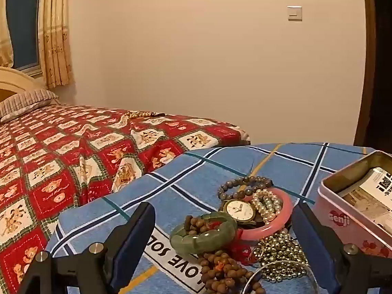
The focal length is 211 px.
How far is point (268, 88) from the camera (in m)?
1.281
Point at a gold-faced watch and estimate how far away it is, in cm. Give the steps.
Location: (238, 210)
Edge pixels: (224, 206), (254, 215)
Span in the image = √((254 − 224)² + (215 − 206)²) = 31 px
Actual span ≈ 3.4 cm
Depth = focal length × actual span ÷ span in the image = 211 × 3.4 ÷ 31 = 23.1 cm
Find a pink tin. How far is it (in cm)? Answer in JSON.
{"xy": [374, 241], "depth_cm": 13.8}
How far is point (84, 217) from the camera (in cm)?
18.6
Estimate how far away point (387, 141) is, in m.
1.796
